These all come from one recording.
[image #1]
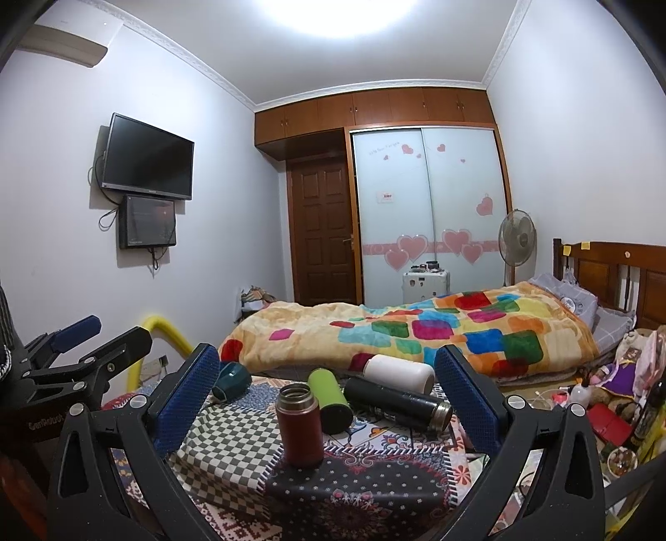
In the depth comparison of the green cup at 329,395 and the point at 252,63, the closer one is the green cup at 329,395.
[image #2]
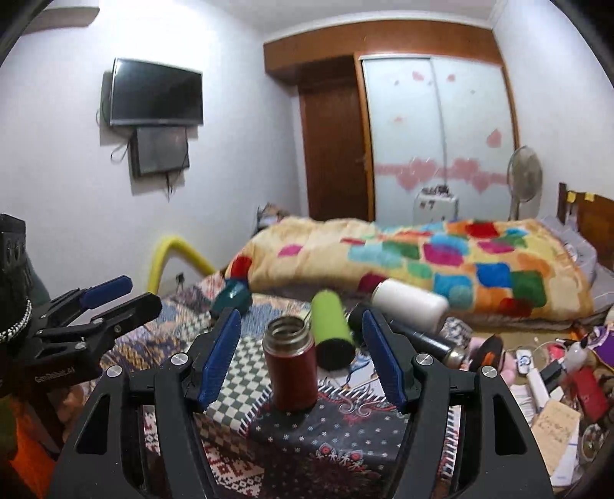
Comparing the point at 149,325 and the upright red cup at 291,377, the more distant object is the point at 149,325.
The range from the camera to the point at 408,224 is 6.9ft.
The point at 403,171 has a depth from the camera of 6.5ft.
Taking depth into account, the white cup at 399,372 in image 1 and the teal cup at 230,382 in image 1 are 1.2ft apart.
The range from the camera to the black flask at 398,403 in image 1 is 1.3ft.
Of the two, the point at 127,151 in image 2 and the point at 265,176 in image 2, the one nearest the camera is the point at 127,151 in image 2.
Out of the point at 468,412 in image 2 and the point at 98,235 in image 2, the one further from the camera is the point at 98,235 in image 2.
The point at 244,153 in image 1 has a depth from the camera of 7.7ft.
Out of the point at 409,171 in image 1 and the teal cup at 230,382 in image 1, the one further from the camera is the point at 409,171 in image 1.
